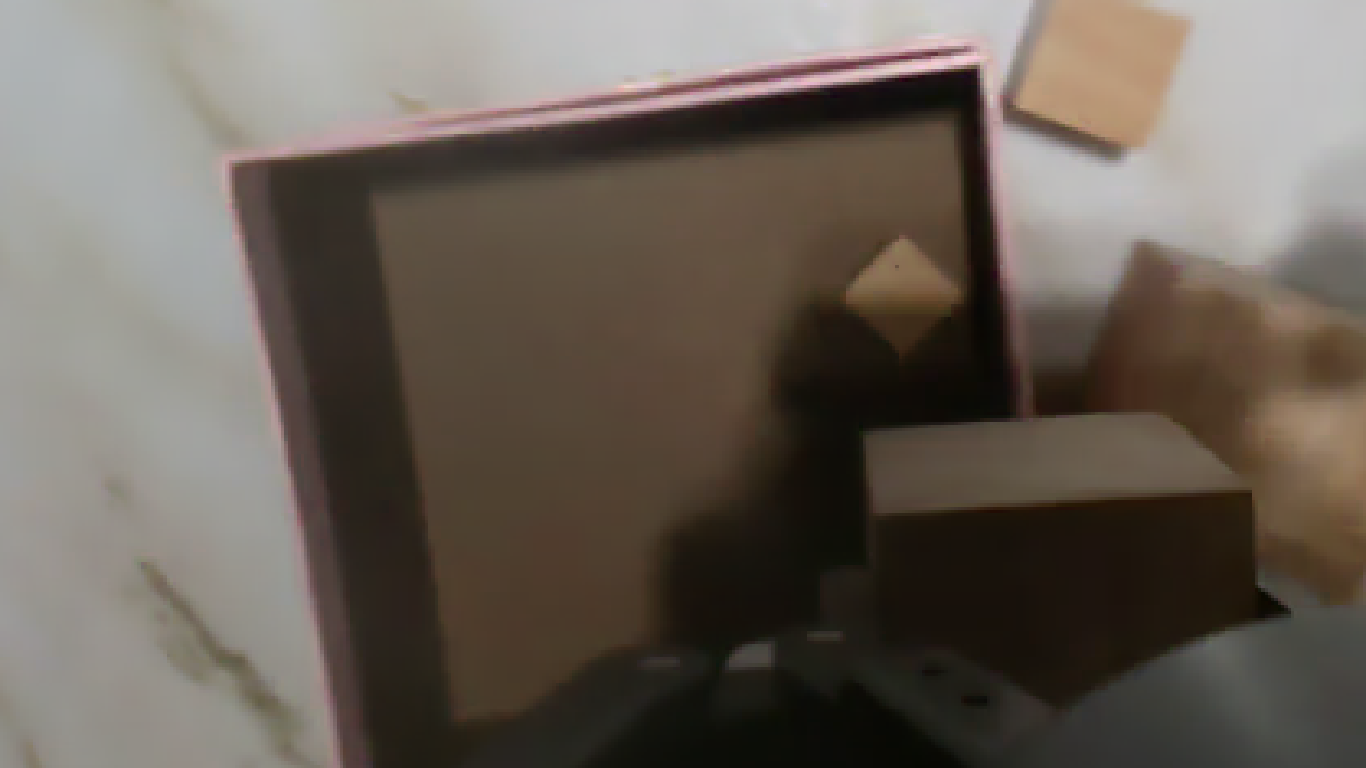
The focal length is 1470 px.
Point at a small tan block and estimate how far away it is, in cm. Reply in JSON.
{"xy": [1102, 47], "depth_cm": 31.3}
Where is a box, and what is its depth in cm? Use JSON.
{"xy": [586, 380], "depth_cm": 35.5}
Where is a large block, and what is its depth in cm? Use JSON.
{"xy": [1292, 380], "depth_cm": 29.7}
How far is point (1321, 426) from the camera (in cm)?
29.9
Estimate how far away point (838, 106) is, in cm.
34.0
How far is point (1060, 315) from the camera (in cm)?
35.3
